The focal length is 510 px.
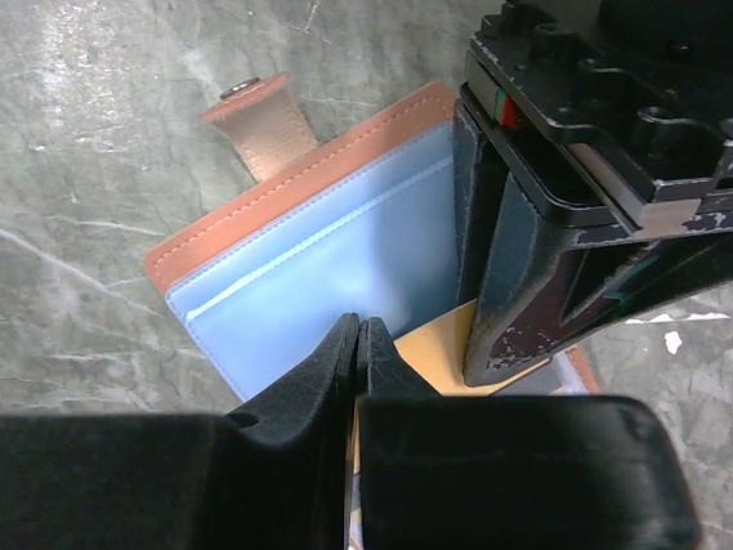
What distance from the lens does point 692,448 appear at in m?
0.194

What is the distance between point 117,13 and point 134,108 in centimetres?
2.5

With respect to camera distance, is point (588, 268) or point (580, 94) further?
point (588, 268)

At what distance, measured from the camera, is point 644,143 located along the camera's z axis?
7.5 cm

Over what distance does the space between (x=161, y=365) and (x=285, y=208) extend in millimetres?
64

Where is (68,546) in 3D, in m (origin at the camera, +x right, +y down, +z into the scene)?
(-0.019, 0.018, 0.033)

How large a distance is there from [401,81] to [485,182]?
47 mm

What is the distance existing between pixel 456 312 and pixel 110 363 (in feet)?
0.357

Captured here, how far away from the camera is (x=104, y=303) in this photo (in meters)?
0.156

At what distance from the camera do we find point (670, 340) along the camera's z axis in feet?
0.597

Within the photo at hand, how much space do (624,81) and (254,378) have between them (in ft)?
0.422

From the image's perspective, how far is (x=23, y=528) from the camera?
34 millimetres

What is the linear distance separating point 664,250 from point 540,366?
0.059 metres

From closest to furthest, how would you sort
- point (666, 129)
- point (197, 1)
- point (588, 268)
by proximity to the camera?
point (666, 129) → point (588, 268) → point (197, 1)

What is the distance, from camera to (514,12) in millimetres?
114

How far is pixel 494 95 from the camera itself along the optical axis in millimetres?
110

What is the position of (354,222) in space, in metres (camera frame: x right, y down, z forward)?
(-0.003, -0.016, 0.150)

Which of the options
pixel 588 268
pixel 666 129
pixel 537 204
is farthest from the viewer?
pixel 588 268

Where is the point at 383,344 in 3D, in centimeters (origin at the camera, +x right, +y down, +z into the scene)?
(0.4, 1.7, 12.4)

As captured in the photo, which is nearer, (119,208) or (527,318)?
(527,318)

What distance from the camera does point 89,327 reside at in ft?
0.515

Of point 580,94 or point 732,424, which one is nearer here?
point 580,94

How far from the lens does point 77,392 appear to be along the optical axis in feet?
0.529
